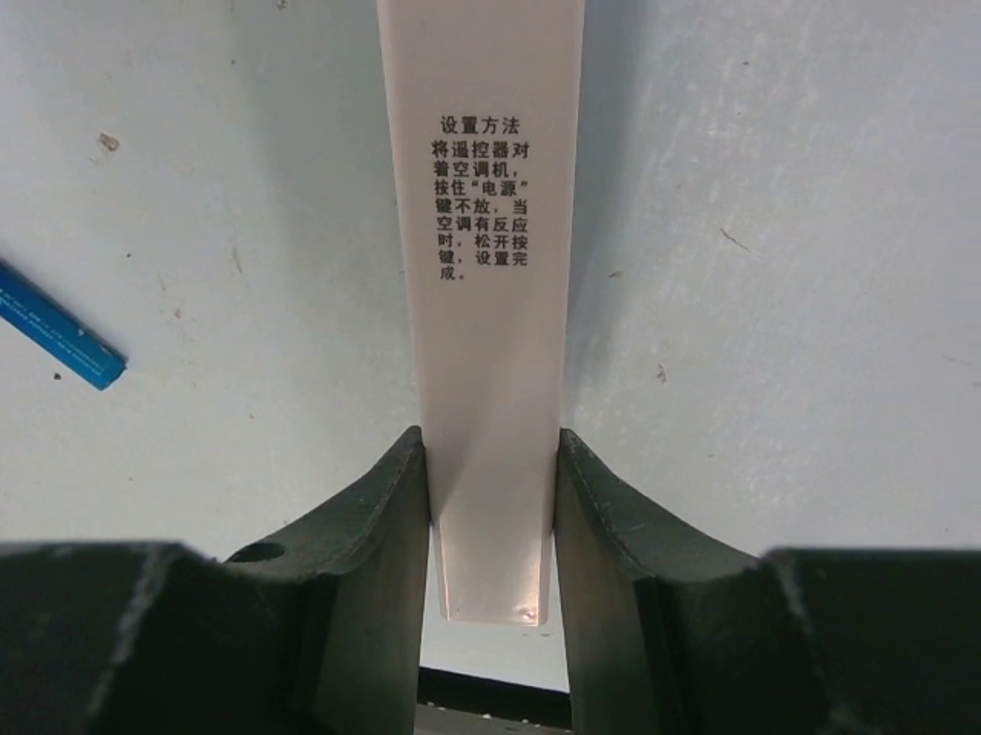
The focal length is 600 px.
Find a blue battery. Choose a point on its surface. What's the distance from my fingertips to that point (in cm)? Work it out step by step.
Where the fingertips would meet: at (492, 439), depth ≈ 14.9 cm
Blue battery: at (28, 310), depth ≈ 16.3 cm
Ahead = object depth - fingertip depth = 16.3 - 14.9 = 1.4 cm
Right of the fingertips ≈ -12.8 cm
Down from the fingertips ≈ -3.4 cm
Total distance = √(ahead² + right² + down²) = √(1.4² + (-12.8)² + (-3.4)²) = 13.3 cm
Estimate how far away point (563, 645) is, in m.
0.265
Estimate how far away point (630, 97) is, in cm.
11.4
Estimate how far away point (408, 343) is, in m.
0.161
